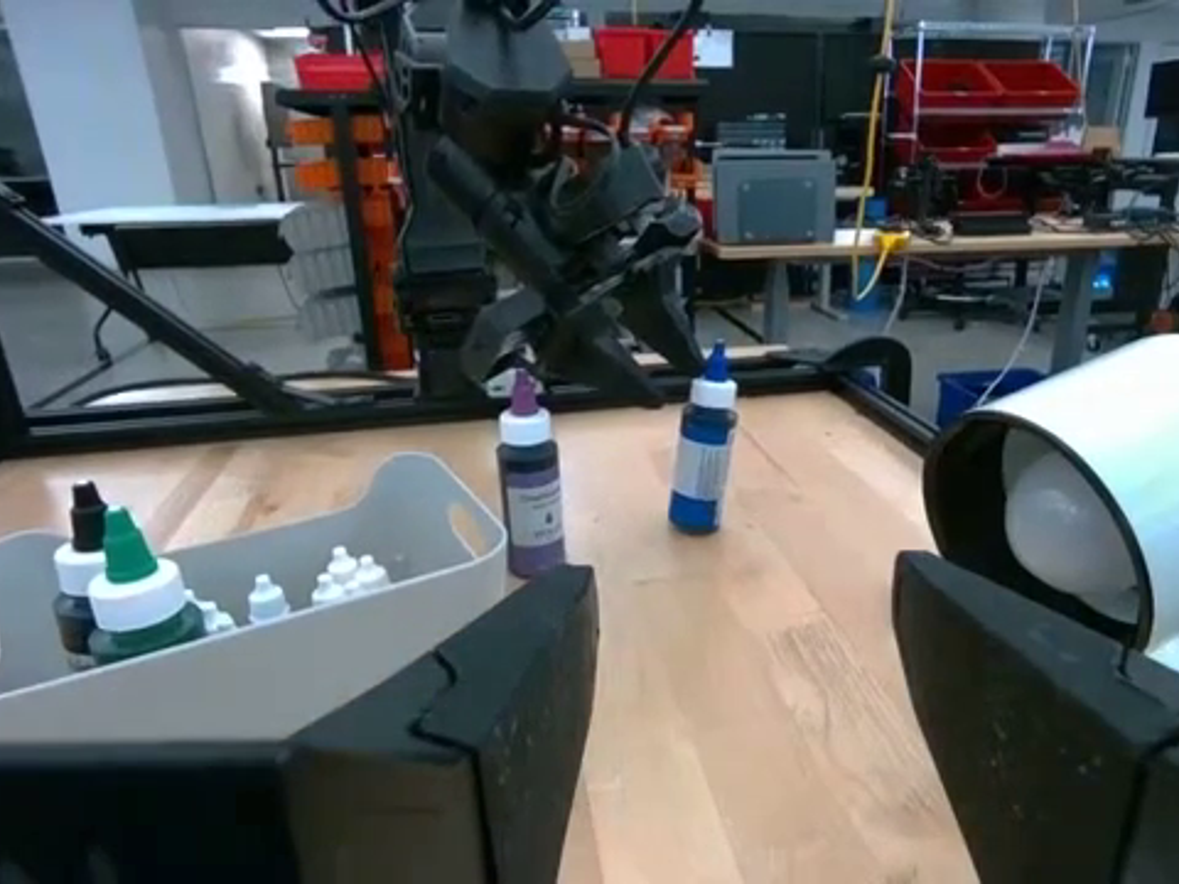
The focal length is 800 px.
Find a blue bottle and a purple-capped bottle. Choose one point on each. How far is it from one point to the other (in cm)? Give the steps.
Blue bottle: pixel (708, 421), depth ≈ 48.7 cm
Purple-capped bottle: pixel (529, 453), depth ≈ 43.8 cm
Gap across the image ≈ 10.2 cm
Depth gap = 48.7 - 43.8 = 4.9 cm
Distance = sqrt(gap across the image^2 + depth gap^2) = sqrt(10.2^2 + 4.9^2) = 11.3 cm
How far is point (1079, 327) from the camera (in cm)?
284.0
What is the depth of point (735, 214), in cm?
205.8
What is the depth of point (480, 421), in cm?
70.6
